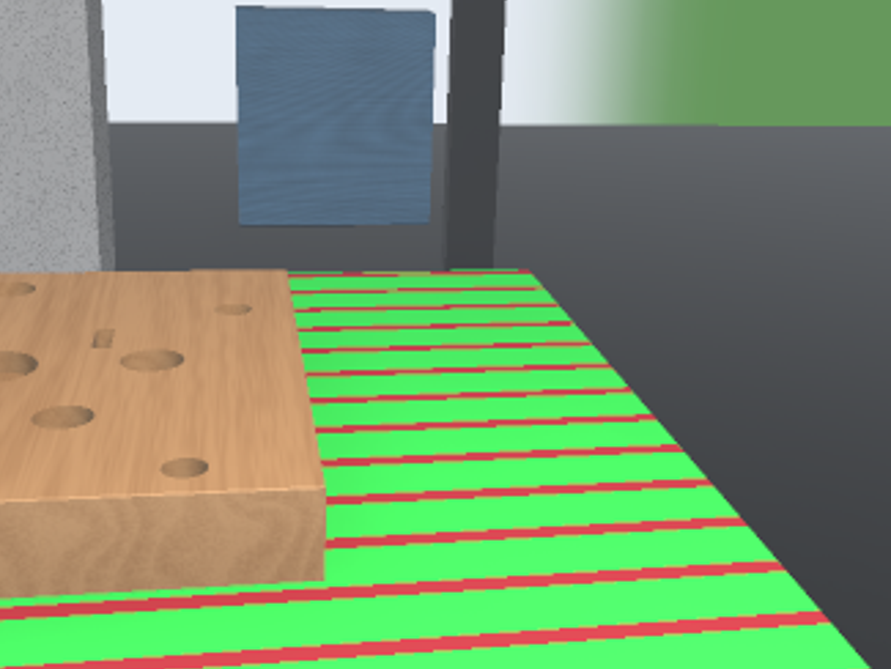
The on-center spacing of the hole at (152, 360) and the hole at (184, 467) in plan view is 8.3 centimeters.
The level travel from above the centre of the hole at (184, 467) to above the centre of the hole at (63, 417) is 5.1 centimeters.
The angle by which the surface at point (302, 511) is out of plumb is 0 degrees.
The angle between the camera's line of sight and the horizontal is 19 degrees.
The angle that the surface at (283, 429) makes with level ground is 0 degrees.
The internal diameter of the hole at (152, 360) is 2.1 centimeters.
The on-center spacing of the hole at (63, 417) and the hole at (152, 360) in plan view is 5.1 centimeters.
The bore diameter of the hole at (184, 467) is 1.3 centimeters.
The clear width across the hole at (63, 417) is 1.7 centimeters.
